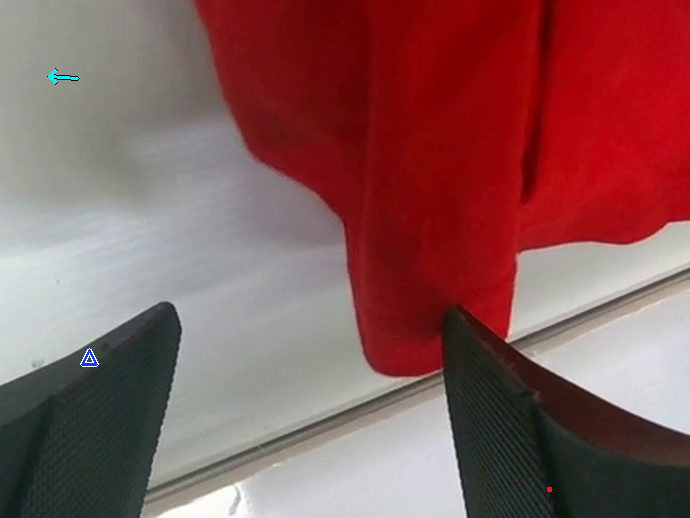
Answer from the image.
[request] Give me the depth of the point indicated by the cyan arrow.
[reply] The point indicated by the cyan arrow sits about 131 millimetres away.
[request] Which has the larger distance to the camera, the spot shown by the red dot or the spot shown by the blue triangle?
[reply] The spot shown by the blue triangle sits farther back.
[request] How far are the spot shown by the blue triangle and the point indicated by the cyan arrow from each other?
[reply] Just about 64 millimetres.
